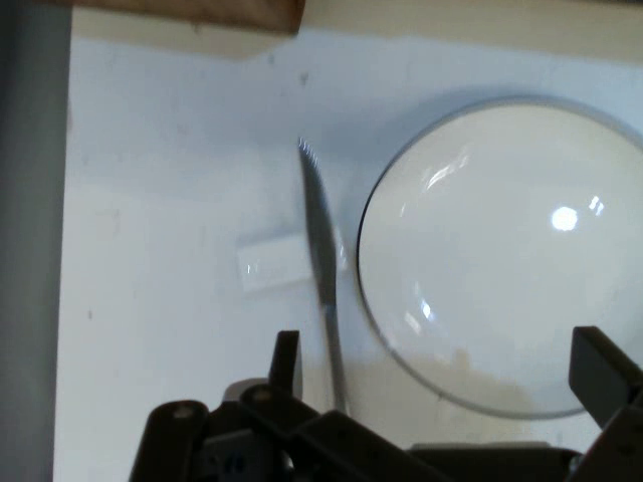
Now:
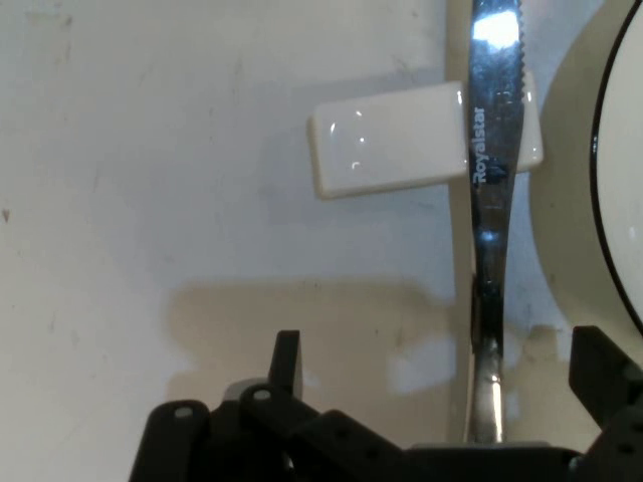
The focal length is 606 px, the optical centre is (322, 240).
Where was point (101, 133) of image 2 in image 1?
[136, 267]
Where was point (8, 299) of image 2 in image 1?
[92, 360]
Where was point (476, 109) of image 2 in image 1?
[313, 244]
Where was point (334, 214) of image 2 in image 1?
[255, 301]
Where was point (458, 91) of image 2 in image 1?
[306, 236]
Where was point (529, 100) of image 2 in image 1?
[339, 238]
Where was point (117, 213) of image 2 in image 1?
[145, 309]
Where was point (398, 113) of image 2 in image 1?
[277, 248]
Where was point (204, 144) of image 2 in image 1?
[187, 269]
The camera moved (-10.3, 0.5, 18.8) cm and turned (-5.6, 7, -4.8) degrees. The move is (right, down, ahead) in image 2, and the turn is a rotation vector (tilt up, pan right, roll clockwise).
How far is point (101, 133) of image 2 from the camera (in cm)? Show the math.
In image 1: (136, 267)
Lens distortion: small
Without the rotation = (136, 267) rotated by (5.6, -7, 4.8) degrees = (52, 188)
Shift in y = 188 - 133 = 55 px
Pixels from centre = 188 - 240 = -52 px
Depth = (focal length · move down - pixels from centre · move ahead) / shift = (606 · 0.5 - (-52) · 18.8) / 55 = (303 - (-977.6)) / 55 = 1280.6 / 55 = 23.3 cm
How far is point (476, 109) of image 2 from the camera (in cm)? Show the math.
In image 1: (313, 244)
Lens distortion: small
Without the rotation = (313, 244) rotated by (5.6, -7, 4.8) degrees = (240, 180)
Shift in x = 240 - 476 = -236 px
Pixels from centre = 240 - 322 = -82 px
Depth = (focal length · move right - pixels from centre · move ahead) / shift = (606 · (-10.3) - (-82) · 18.8) / (-236) = (-6241.8 - (-1541.6)) / (-236) = -4700.2 / (-236) = 19.9 cm
